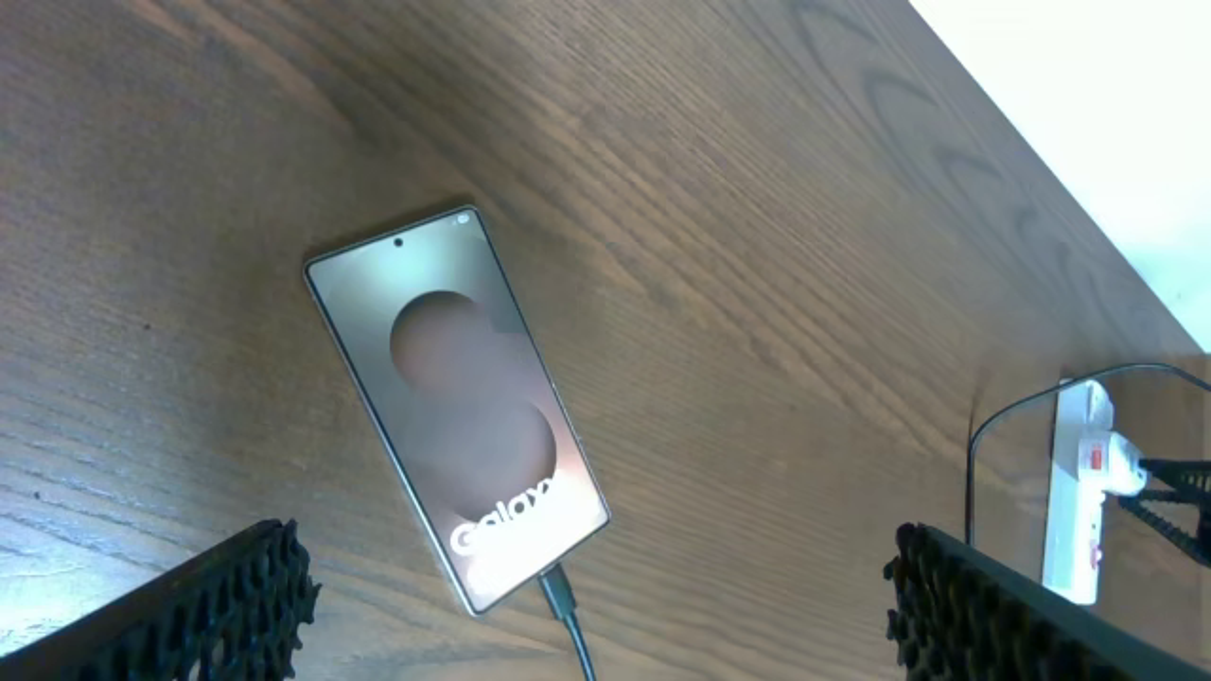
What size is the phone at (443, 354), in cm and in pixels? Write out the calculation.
Physical span ≈ 16.3 cm
Edges: (386, 233), (544, 569)
Apparent span = √((544 − 386)² + (569 − 233)²) = 371 px
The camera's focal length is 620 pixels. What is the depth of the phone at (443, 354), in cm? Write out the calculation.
Depth = focal length × physical span ÷ apparent span = 620 × 16.3 ÷ 371 = 27.2 cm
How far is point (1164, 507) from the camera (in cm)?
58.4
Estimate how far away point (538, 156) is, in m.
0.303
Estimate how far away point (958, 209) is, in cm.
52.6
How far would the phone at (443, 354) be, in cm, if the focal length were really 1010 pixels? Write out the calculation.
Depth = focal length × physical span ÷ apparent span = 1010 × 16.3 ÷ 371 = 44.4 cm
